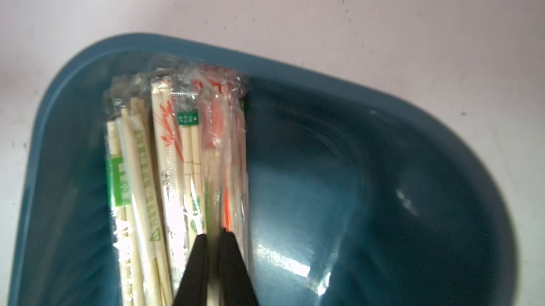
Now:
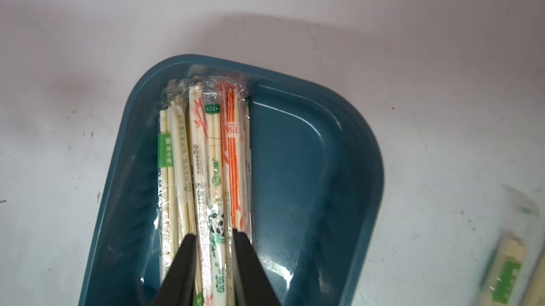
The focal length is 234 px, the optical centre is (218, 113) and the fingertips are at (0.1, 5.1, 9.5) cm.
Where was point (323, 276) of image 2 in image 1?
out of view
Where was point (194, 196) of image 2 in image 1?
[166, 248]
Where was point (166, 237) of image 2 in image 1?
[127, 302]
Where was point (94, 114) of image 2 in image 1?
[25, 118]
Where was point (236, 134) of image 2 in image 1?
[226, 157]
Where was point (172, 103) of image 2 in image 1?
[123, 112]
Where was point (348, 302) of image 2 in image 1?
out of view
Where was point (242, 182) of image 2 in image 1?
[235, 225]
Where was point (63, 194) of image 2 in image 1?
out of view
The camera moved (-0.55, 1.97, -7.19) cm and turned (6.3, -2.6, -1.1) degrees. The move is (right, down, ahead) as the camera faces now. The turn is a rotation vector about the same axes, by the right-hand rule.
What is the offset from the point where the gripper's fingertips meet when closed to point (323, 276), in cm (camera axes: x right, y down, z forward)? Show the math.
Match in image 1: out of view, so can't triangulate
Depth ≈ 16.2 cm
Right of the camera ≈ 7.3 cm
Down from the camera ≈ 10.6 cm
Offset = (right, down, depth) - fingertips = (7.3, 10.6, 16.2) - (0.1, 5.1, 9.5) = (7.2, 5.5, 6.7) cm
If I closed now, would that point be between the fingertips? no
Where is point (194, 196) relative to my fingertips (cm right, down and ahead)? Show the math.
Match in image 1: (166, 248)
Lens distortion: small
Without the rotation = (166, 248) rotated by (-6.3, 2.6, 1.1) degrees = (171, 282)
Parallax in y = 282 - 196 = 86 px
Pixels from centre = 282 - 113 = 169 px
Depth = (focal length × move down - pixels from centre × move ahead) / parallax = (234 × 1.97 - 169 × (-7.19)) / 86 = (460.98 - (-1215.11)) / 86 = 1676.09 / 86 = 19.5 cm
Right of the camera ≈ -2.0 cm
Down from the camera ≈ 6.5 cm
Offset = (right, down, depth) - fingertips = (-2.0, 6.5, 19.5) - (0.1, 5.1, 9.5) = (-2.1, 1.4, 10.0) cm
If I closed now, would that point be between the fingertips? no
